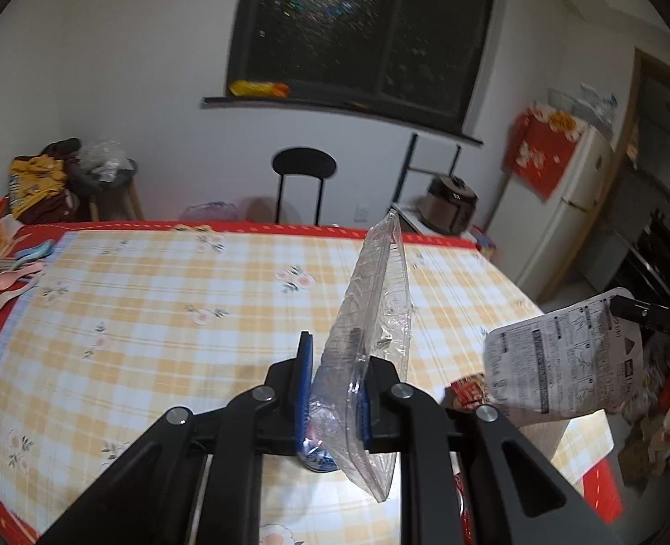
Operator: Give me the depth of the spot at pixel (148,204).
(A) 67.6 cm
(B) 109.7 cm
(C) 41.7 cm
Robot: B
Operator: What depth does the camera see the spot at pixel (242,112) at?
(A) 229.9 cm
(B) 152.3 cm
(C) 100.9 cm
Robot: C
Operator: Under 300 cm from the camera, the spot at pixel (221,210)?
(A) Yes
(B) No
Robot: A
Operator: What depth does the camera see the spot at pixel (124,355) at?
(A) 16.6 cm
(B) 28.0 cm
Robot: B
